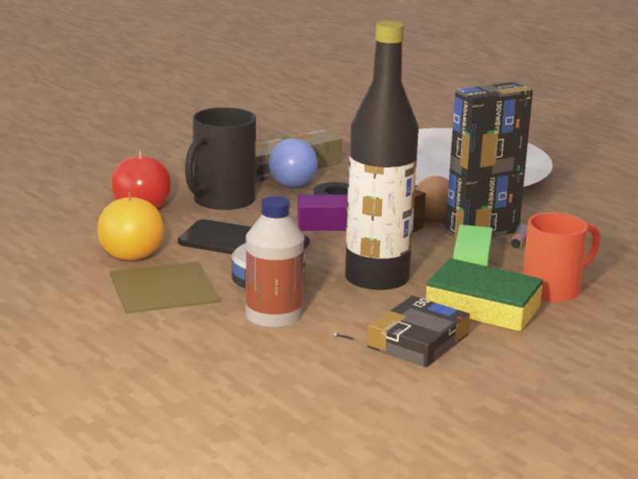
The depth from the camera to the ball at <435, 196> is 1.65 m.
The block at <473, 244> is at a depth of 1.52 m.
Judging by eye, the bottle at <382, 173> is 1.43 m from the camera.
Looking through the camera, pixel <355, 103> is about 2.12 m away.
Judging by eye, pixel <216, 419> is 1.22 m from the camera.
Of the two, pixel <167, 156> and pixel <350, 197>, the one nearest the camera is pixel <350, 197>.
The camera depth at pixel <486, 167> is 1.58 m.
